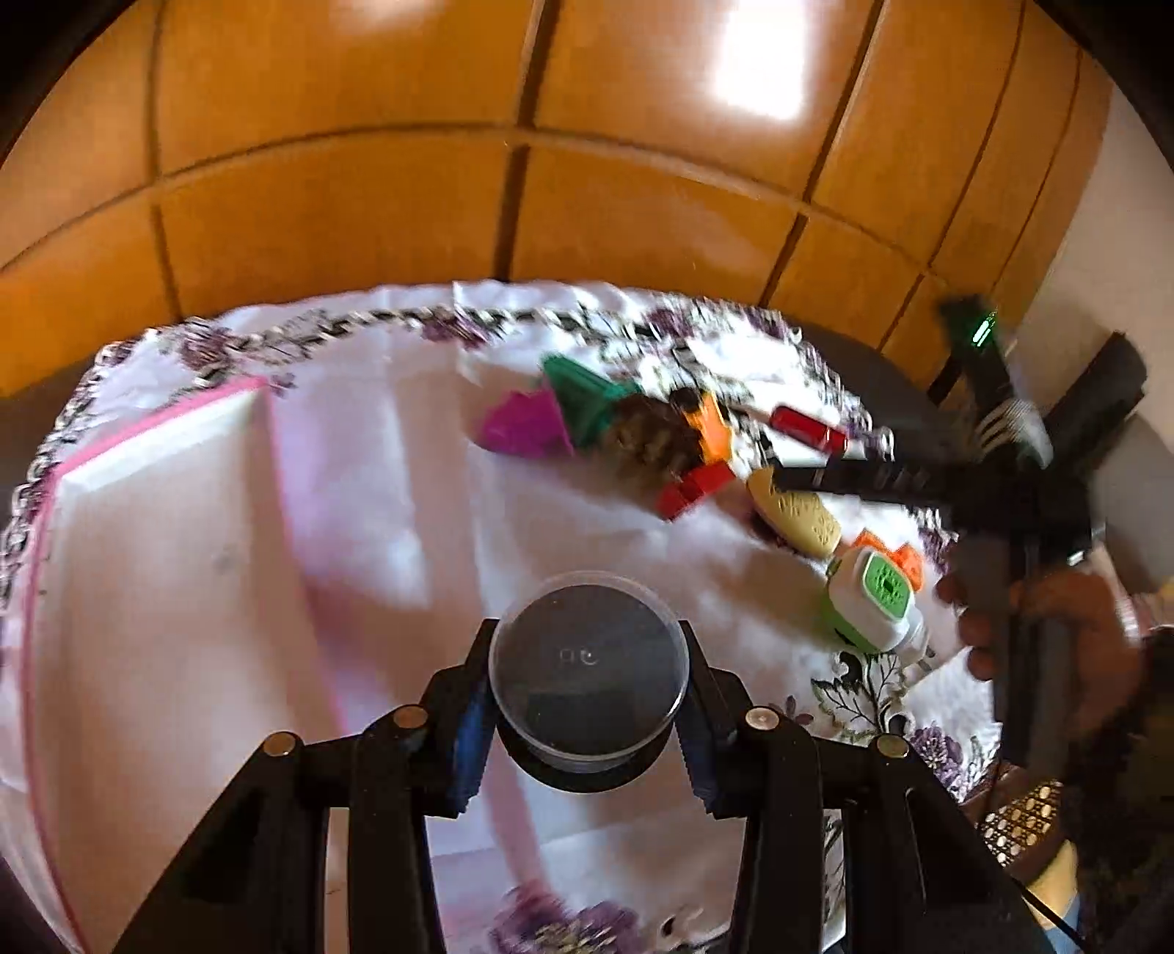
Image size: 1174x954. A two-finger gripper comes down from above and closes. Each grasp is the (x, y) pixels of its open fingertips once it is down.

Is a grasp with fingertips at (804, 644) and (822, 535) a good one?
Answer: No

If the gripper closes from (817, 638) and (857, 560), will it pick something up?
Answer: Yes

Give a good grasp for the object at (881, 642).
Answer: [[828, 651], [839, 552]]

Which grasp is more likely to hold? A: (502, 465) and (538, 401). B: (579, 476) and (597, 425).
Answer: A

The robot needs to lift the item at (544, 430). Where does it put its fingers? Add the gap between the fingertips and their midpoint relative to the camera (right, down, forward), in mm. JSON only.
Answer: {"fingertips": [[500, 471], [566, 410]], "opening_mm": 70, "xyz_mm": [-27, -44, 260]}

